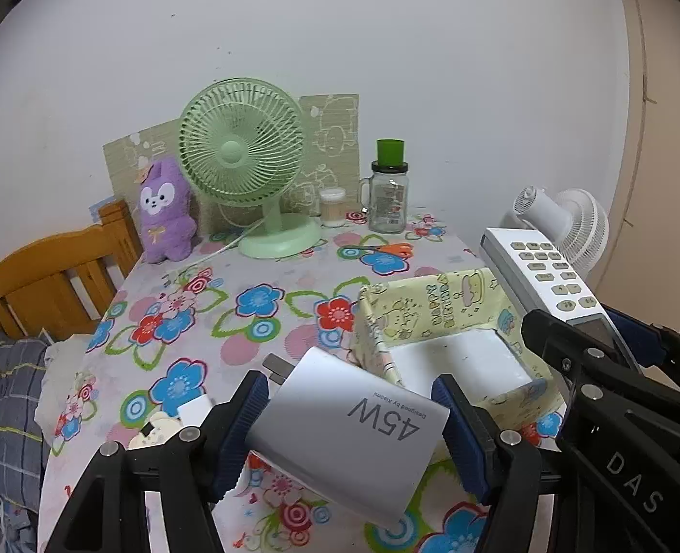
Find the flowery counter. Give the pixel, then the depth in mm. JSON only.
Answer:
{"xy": [258, 270], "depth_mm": 505}

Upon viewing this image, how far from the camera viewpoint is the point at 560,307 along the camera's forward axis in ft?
0.35

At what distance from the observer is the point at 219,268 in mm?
518

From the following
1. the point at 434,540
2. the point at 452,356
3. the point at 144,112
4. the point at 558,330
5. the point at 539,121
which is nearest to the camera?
the point at 558,330

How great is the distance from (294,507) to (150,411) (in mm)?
203

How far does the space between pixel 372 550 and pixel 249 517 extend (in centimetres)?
10.7

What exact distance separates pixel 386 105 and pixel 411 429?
65.9cm

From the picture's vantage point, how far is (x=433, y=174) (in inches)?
27.01

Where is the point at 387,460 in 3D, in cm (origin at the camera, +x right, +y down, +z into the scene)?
(1.4, 5.5, 7.6)

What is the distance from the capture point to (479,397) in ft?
0.87

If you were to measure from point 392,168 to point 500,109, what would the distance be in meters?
0.40

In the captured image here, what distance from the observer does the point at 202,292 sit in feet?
1.51

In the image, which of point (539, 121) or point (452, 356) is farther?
point (539, 121)

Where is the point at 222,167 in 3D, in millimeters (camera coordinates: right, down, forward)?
(-174, -164, 398)

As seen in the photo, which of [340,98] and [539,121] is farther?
[539,121]

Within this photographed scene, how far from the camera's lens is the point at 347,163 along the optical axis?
2.100 ft

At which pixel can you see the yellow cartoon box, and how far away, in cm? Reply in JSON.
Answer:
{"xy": [446, 327], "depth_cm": 32.2}

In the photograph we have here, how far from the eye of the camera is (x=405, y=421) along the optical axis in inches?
3.35

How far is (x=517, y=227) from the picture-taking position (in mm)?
816
